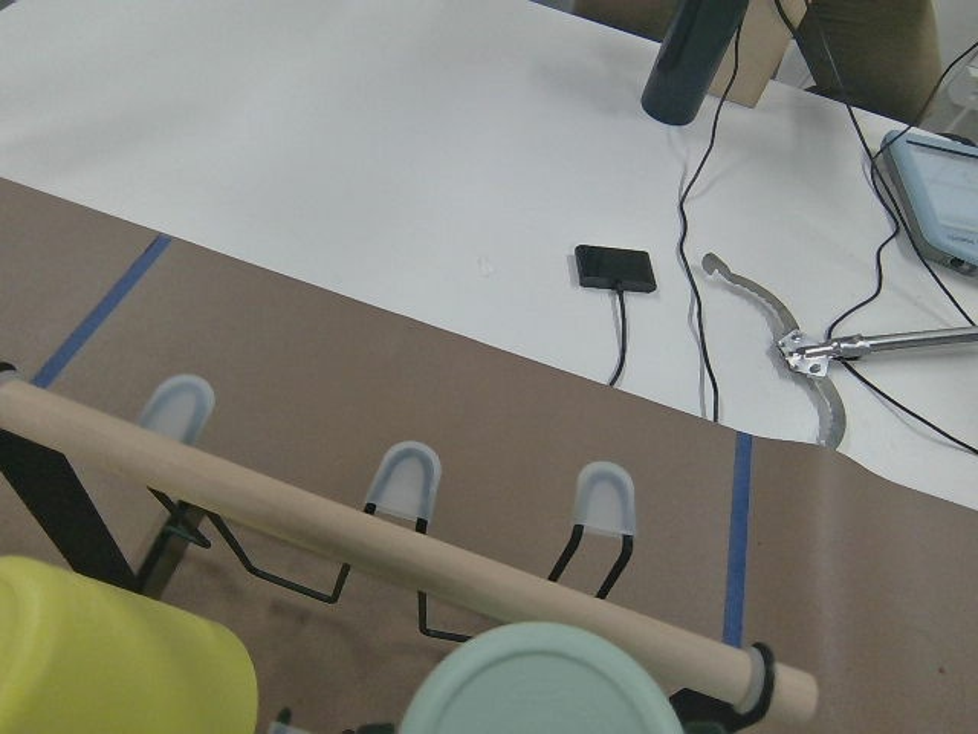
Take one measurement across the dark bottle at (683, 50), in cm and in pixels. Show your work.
True span ≈ 6.8 cm
Edges: (664, 41), (717, 67)
Apparent span = sqrt((717 - 664)^2 + (67 - 41)^2) = 59 px
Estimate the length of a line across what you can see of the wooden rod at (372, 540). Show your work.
True span ≈ 1.5 cm
Edges: (360, 571), (380, 520)
Apparent span = sqrt((380 - 360)^2 + (571 - 520)^2) = 55 px
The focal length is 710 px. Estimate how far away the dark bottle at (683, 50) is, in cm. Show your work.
Distance from the camera = focal length * true span / apparent span = 710 * 6.8 / 59 = 81.8 cm
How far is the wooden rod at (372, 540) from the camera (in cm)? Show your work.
Distance from the camera = focal length * true span / apparent span = 710 * 1.5 / 55 = 19.4 cm
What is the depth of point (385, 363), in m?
0.442
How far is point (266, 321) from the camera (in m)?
0.445
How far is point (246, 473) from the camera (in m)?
0.191
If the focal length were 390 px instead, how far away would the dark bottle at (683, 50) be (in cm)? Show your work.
Distance from the camera = focal length * true span / apparent span = 390 * 6.8 / 59 = 44.9 cm
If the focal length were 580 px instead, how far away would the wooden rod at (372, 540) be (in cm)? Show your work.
Distance from the camera = focal length * true span / apparent span = 580 * 1.5 / 55 = 15.8 cm
